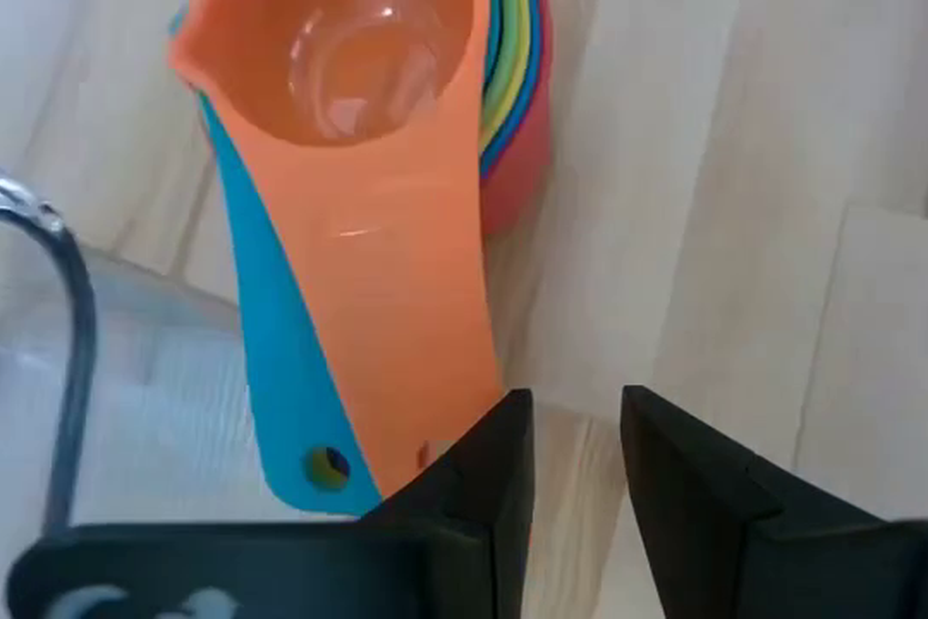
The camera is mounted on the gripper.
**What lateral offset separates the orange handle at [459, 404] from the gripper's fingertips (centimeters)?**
Left by 2.2 cm.

